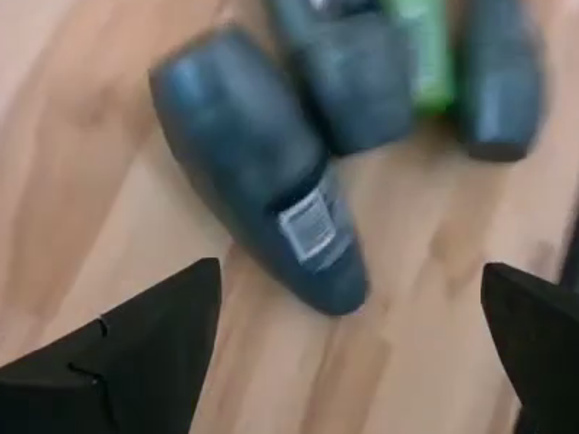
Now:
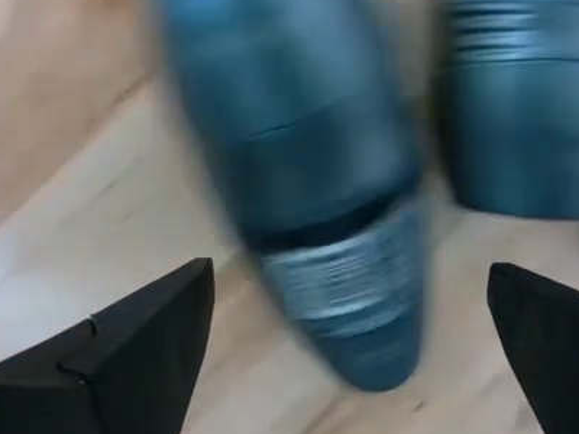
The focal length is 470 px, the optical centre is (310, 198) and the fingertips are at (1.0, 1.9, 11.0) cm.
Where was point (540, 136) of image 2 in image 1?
[362, 102]
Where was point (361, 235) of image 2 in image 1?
[312, 191]
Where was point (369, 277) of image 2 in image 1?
[324, 219]
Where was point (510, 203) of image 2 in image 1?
[365, 143]
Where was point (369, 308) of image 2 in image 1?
[331, 243]
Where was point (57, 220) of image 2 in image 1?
[107, 273]
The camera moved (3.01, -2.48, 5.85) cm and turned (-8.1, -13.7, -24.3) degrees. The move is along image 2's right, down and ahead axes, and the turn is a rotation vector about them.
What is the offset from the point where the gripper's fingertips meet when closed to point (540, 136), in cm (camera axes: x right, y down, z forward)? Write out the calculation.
Match in image 1: (362, 102)
Lens distortion: small
Corrected for the turn = (362, 102) rotated by (8.1, 13.7, 24.3) degrees = (537, 82)
Disparity in y = 82 - 136 = -54 px
Pixels from centre = 82 - 198 = -116 px
Depth = (focal length * move down - pixels from centre * move ahead) / disparity = (470 * (-2.48) - (-116) * 5.85) / (-54) = (-1165.6 - (-678.6)) / (-54) = -487 / (-54) = 9.0 cm
Right of the camera = (x - centre x) * depth / focal length = (540 - 310) * 9.0 / 470 = 4.4 cm
Down from the camera = (y - centre y) * depth / focal length = (136 - 198) * 9.0 / 470 = -1.2 cm
Offset = (right, down, depth) - fingertips = (4.4, -1.2, 9.0) - (1.0, 1.9, 11.0) = (3.4, -3.1, -2.0) cm
Between the fingers? no
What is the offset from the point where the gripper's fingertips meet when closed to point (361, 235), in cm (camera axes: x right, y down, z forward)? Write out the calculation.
Match in image 1: (312, 191)
Lens distortion: small
Corrected for the turn = (312, 191) rotated by (8.1, 13.7, 24.3) degrees = (441, 150)
Disparity in y = 150 - 235 = -85 px
Pixels from centre = 150 - 198 = -48 px
Depth = (focal length * move down - pixels from centre * move ahead) / disparity = (470 * (-2.48) - (-48) * 5.85) / (-85) = (-1165.6 - (-280.8)) / (-85) = -884.8 / (-85) = 10.4 cm
Right of the camera = (x - centre x) * depth / focal length = (361 - 310) * 10.4 / 470 = 1.1 cm
Down from the camera = (y - centre y) * depth / focal length = (235 - 198) * 10.4 / 470 = 0.8 cm
Offset = (right, down, depth) - fingertips = (1.1, 0.8, 10.4) - (1.0, 1.9, 11.0) = (0.1, -1.1, -0.6) cm
Between the fingers? maybe
